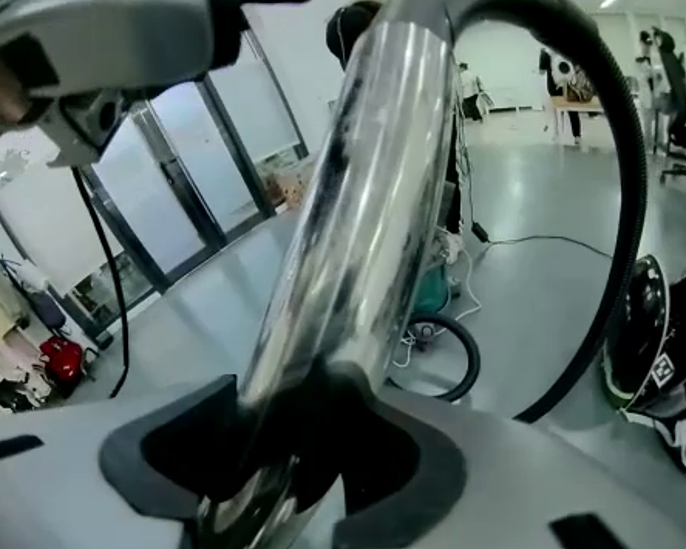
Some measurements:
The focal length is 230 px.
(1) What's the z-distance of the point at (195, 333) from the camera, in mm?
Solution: The depth is 1399 millimeters.
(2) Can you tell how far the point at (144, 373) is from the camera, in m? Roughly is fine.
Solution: The point at (144, 373) sits about 1.16 meters away.
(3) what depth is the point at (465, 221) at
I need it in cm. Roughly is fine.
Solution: Its depth is about 156 centimeters.
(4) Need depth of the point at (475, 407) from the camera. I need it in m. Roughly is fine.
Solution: I'd estimate 0.70 meters.
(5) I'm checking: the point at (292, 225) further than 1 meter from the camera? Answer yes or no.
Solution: yes
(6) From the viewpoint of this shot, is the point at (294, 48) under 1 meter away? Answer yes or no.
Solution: no
